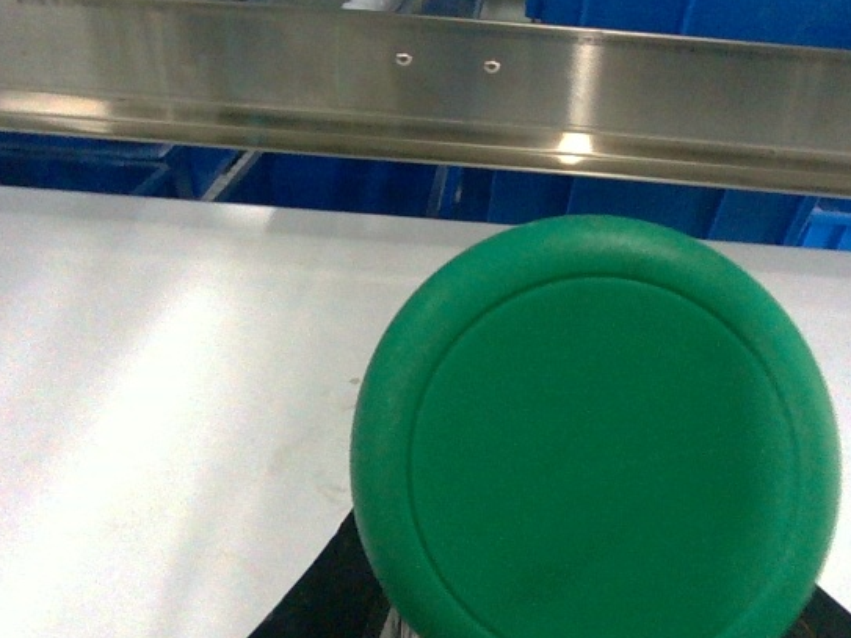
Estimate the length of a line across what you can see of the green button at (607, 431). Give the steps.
Real span ≈ 5.0 cm
Endpoints: (351, 431), (837, 431)
Span in the image = 837 − 351 = 486 px
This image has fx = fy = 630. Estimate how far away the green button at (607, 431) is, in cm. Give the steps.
Depth = focal length × real span ÷ span in the image = 630 × 5.0 ÷ 486 = 6.5 cm
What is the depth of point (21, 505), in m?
0.327
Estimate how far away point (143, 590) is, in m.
0.302
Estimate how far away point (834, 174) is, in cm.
43.2
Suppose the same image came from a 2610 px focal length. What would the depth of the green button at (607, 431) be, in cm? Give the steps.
Depth = focal length × real span ÷ span in the image = 2610 × 5.0 ÷ 486 = 26.9 cm
